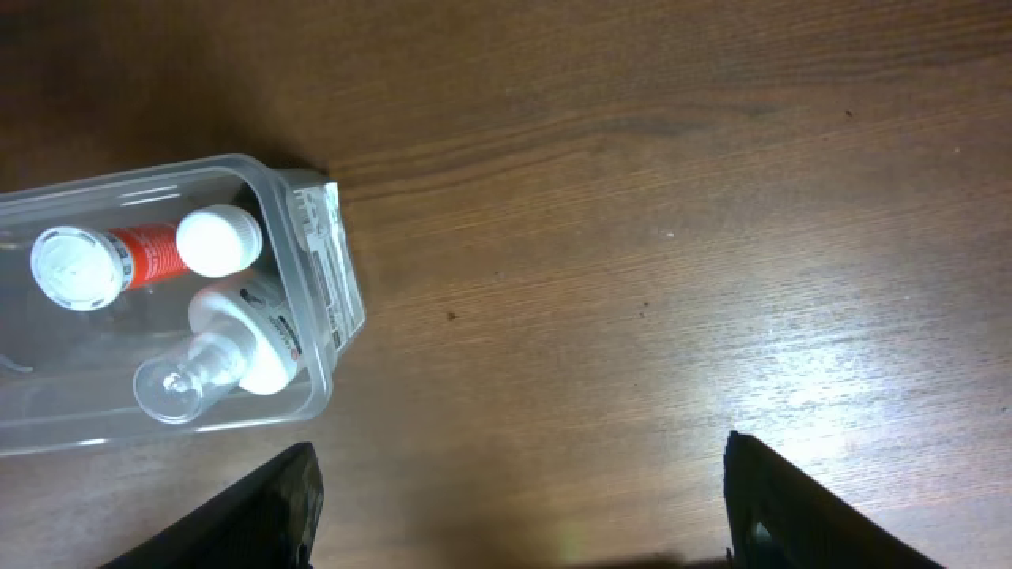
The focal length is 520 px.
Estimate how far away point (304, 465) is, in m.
0.089
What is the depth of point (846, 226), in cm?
30.9
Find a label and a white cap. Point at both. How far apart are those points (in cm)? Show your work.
Label: pixel (146, 242), depth ≈ 22.5 cm
White cap: pixel (219, 236), depth ≈ 22.0 cm
Offset across the image ≈ 3.5 cm
Depth offset = 22.5 - 22.0 = 0.5 cm
Total distance = sqrt(offset across the image^2 + depth offset^2) = sqrt(3.5^2 + 0.5^2) = 3.5 cm
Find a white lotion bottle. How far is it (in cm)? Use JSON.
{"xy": [241, 350], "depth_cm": 23.9}
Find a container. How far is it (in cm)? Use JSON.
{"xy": [75, 353], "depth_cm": 37.5}
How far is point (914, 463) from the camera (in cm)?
34.6
